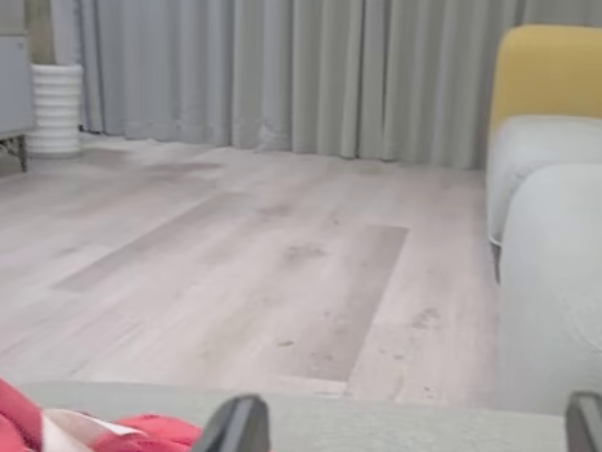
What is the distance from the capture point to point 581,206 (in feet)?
3.724

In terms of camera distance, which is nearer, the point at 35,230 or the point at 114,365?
the point at 114,365

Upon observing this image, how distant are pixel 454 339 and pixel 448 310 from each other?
6.94 inches

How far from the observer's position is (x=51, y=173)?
2994 millimetres

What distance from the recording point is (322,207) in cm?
265.8

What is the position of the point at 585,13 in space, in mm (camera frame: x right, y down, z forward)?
(1302, -970, 3459)

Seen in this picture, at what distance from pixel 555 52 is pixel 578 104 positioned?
21.4cm

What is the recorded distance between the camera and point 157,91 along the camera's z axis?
155.35 inches

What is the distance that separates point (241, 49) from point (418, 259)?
6.729 feet

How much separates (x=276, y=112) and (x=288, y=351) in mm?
2538

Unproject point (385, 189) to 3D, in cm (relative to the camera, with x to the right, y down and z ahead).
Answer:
(34.4, -14.3, 304.5)

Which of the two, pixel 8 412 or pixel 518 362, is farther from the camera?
pixel 518 362

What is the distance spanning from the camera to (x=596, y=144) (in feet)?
6.349

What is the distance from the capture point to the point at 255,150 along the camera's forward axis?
12.492 feet

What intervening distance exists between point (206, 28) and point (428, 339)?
2685 mm

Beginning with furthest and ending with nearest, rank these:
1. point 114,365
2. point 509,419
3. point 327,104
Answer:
point 327,104
point 114,365
point 509,419

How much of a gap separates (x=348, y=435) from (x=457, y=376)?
98.5cm

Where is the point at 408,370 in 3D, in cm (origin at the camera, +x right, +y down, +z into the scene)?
(19.8, 26.4, 135.2)

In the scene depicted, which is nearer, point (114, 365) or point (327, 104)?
point (114, 365)

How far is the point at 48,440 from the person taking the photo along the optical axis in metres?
0.290

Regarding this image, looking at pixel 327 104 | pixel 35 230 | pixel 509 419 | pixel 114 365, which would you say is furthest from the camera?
pixel 327 104

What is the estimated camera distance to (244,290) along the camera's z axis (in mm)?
1769

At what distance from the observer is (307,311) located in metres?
1.638
